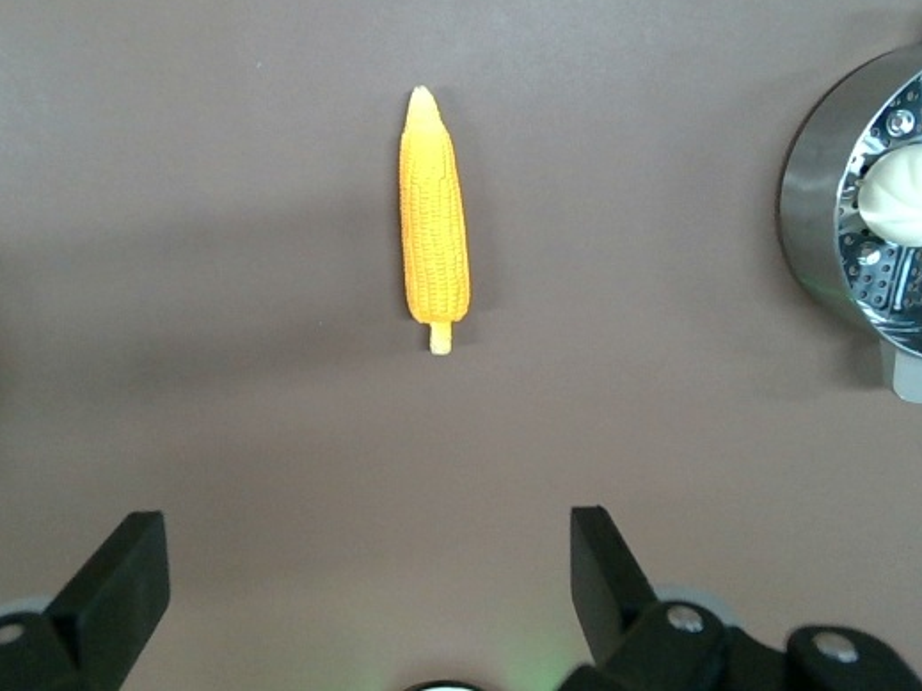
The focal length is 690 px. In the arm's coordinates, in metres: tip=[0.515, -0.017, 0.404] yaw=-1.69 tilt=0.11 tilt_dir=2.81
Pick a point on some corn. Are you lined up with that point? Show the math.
Corn: pixel (434, 237)
Going straight down, the gripper lands at: (408, 238)
Offset right in the picture ≈ 0.019 m
Offset up in the picture ≈ 0.002 m
Picture right, in the arm's axes = (cos(yaw), sin(yaw)) = (cos(-1.69), sin(-1.69)) = (-0.119, -0.993)
Picture up, in the arm's axes = (-sin(yaw), cos(yaw)) = (0.993, -0.119)
Move = offset right × picture right + offset up × picture up = 0.019 × (-0.119, -0.993) + 0.002 × (0.993, -0.119) = (0.000, -0.019) m
New position = tip + move = (0.515, -0.017) + (0.000, -0.019) = (0.515, -0.036) m
Length of the move = √(0.000² + (-0.019)²) = 0.019 m
Lined up (within 0.02 m)? 0.019 < 0.02, so yes
